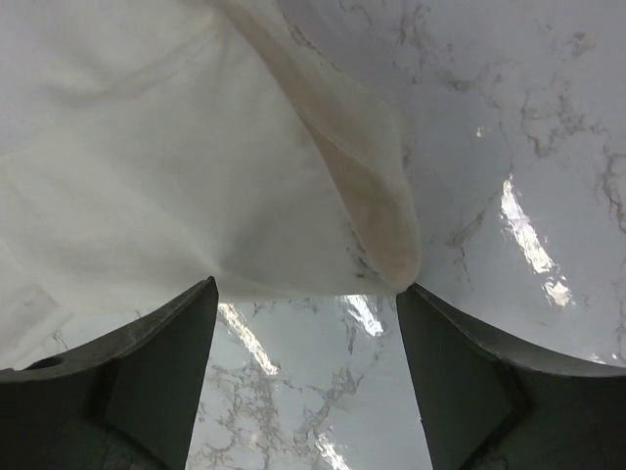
> Of the surface at (532, 18) and the cream cloth at (146, 146), which is a longer way from the camera?
the cream cloth at (146, 146)
> In terms of distance from the camera, does the surface at (82, 98) exceed the surface at (388, 171)? (Y/N)
Y
> what depth is the surface at (463, 258) at
around 14.2 centimetres
> Guess how far the surface at (211, 168) is from the lens.
around 14.3 centimetres
> what is distance of the surface at (468, 144) to the camera
around 12.9 centimetres
> Say the depth of the surface at (183, 106).
around 13.7 centimetres
